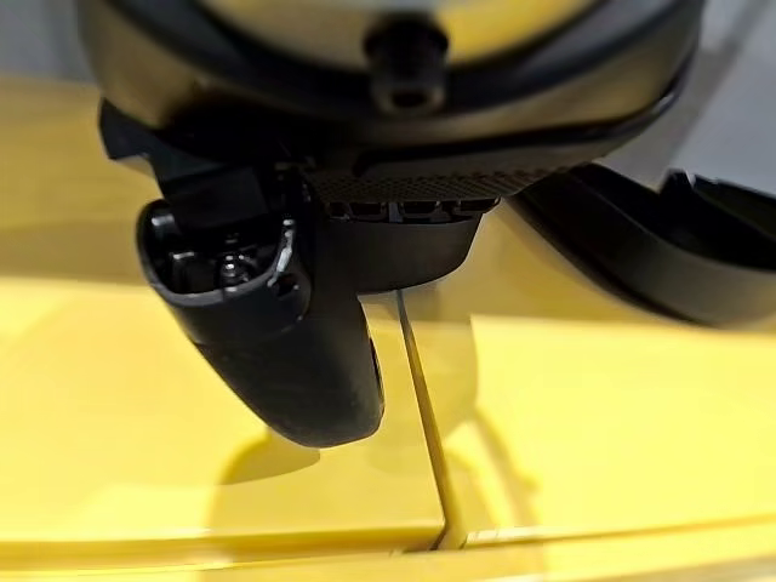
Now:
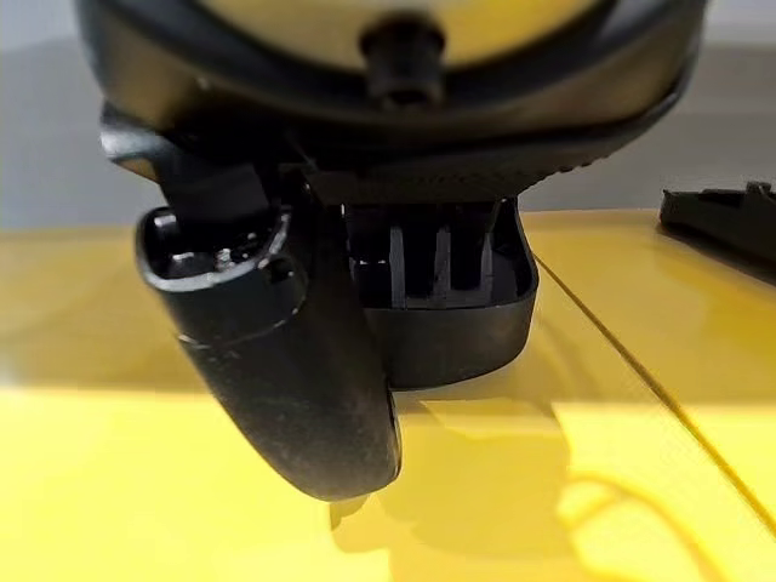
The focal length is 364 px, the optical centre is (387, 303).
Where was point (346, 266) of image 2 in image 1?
on the gripper
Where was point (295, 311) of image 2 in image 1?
on the gripper
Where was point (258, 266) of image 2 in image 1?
on the gripper
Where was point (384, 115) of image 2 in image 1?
on the gripper
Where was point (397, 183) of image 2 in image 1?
on the gripper
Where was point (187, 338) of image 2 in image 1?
on the gripper
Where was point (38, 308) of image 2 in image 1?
out of view
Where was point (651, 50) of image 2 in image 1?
on the gripper
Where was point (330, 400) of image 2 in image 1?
on the gripper
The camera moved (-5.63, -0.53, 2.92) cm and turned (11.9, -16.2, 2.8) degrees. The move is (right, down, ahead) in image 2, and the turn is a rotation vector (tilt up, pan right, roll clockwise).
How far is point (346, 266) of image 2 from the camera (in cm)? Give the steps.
Match in image 1: it moves with the camera, so can't triangulate
Estimated depth ≈ 6.6 cm
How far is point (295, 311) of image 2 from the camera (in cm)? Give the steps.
Match in image 1: it moves with the camera, so can't triangulate
Estimated depth ≈ 5.5 cm
